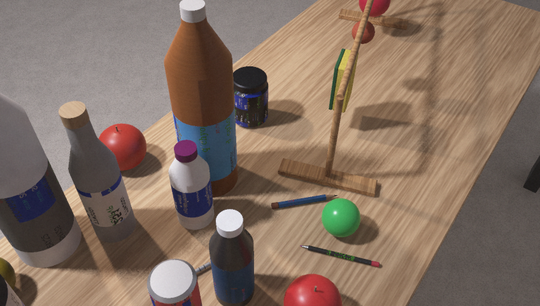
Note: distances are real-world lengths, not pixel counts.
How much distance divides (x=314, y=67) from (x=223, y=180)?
381mm

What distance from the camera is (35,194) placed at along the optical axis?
0.575 meters

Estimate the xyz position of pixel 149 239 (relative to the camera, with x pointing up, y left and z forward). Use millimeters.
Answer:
(-127, 177, 700)

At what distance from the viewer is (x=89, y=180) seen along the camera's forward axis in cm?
59.4

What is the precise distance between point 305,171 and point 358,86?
10.59 inches

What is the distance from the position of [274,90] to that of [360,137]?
200mm

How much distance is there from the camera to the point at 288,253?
688mm

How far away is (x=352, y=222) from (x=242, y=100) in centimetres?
28.7

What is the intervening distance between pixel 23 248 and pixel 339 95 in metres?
0.470

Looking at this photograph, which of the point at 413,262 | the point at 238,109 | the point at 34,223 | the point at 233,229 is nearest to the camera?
the point at 233,229

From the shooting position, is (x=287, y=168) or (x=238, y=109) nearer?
(x=287, y=168)

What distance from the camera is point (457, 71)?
3.273 ft

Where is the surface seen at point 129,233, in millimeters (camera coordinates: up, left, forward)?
(-119, 207, 701)

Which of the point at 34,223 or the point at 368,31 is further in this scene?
the point at 368,31

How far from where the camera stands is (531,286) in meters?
1.475

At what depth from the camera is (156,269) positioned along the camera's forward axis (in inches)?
20.32

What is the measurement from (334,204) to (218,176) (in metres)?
0.179

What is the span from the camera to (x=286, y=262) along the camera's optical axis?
67.7cm

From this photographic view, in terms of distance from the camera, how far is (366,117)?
2.927 feet

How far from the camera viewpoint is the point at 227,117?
0.655 meters

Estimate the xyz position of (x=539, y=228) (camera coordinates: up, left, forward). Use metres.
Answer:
(-0.258, -0.922, 1.626)

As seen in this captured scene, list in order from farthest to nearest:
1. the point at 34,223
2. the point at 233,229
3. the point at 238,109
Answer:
the point at 238,109
the point at 34,223
the point at 233,229

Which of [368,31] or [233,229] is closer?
[233,229]
